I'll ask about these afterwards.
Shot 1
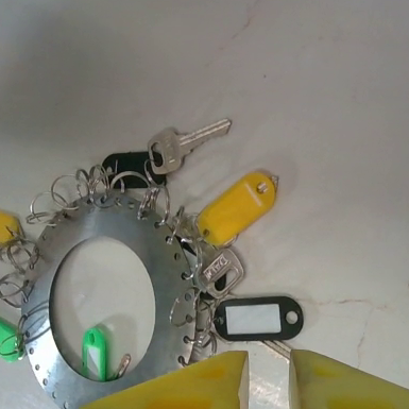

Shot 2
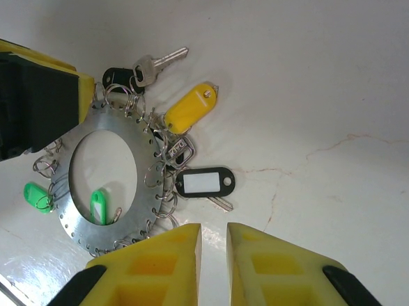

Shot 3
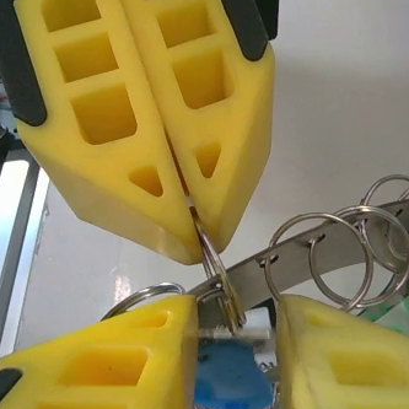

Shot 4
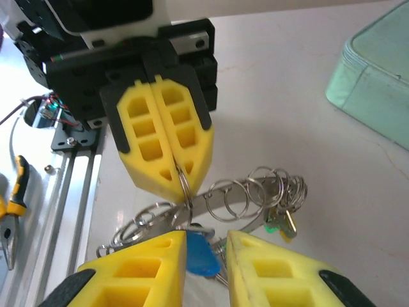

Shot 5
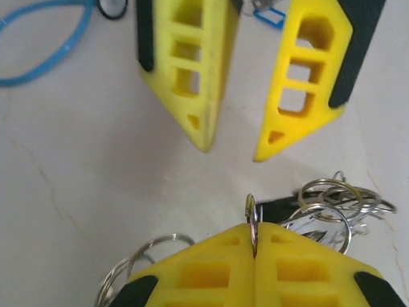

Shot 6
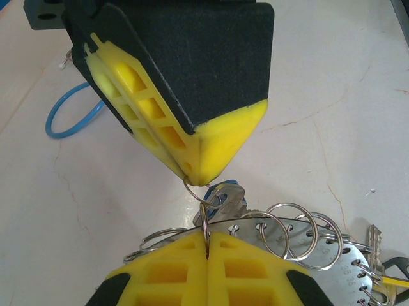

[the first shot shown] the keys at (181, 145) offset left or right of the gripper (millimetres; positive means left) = 50
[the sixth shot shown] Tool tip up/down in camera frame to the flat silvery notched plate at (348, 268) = down
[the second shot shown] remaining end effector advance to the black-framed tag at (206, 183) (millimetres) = 101
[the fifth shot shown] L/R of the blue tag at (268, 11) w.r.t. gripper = right
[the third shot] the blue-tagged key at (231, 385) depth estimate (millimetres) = 109
